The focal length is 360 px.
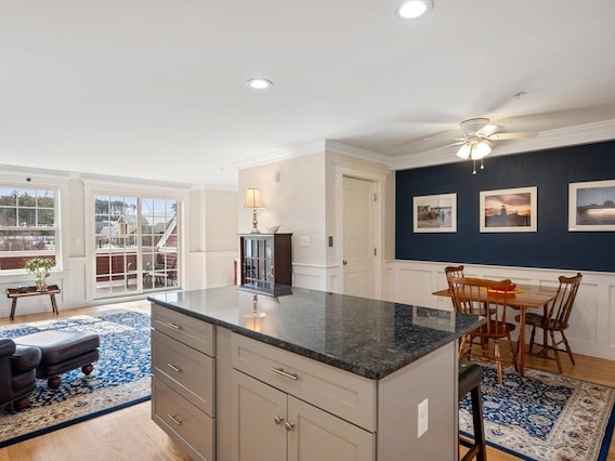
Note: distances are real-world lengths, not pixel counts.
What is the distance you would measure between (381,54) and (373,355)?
180cm

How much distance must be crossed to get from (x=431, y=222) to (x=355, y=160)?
1454 mm

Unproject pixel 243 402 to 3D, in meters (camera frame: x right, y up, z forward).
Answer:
(-0.30, -0.80, 1.65)

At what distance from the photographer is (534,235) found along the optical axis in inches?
168

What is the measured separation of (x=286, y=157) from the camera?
466 cm

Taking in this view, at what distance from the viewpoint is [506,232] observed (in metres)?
4.46

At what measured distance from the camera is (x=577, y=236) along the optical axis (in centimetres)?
399

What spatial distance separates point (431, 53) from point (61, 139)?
13.0ft

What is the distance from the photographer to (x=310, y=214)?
14.3ft

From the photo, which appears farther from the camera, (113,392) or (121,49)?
(113,392)

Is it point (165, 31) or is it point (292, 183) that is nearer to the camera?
point (165, 31)

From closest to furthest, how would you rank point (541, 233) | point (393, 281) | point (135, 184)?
point (541, 233) → point (393, 281) → point (135, 184)

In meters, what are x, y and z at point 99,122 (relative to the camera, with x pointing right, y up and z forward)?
(-2.02, 1.04, 3.38)

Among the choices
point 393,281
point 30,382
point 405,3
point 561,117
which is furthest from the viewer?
point 393,281

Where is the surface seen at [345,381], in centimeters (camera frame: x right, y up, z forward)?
(13, -52, 123)

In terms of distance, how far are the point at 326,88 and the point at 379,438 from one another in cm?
233

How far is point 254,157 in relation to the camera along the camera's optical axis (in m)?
5.00

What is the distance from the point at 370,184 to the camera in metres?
5.08

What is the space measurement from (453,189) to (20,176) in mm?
6742

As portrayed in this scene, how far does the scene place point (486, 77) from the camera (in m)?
2.54

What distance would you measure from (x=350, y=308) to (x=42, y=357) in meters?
2.70

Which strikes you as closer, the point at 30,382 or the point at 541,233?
the point at 30,382

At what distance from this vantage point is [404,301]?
17.7 ft
